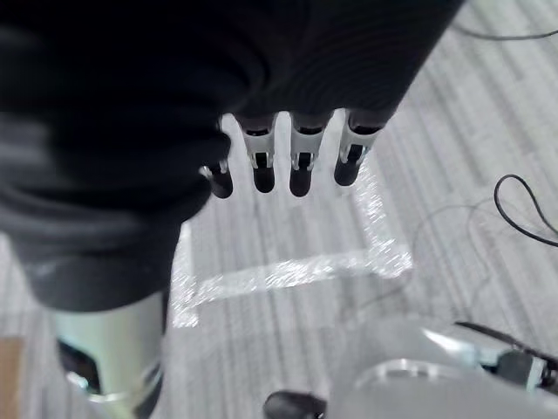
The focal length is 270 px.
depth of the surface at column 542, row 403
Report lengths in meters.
The camera is 0.244m from the surface at column 542, row 403.
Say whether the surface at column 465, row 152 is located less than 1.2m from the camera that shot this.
Yep
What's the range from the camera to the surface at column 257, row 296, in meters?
About 0.646m from the camera.
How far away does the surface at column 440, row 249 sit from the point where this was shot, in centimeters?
It's roughly 63.7cm from the lens.
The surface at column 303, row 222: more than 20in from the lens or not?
Yep
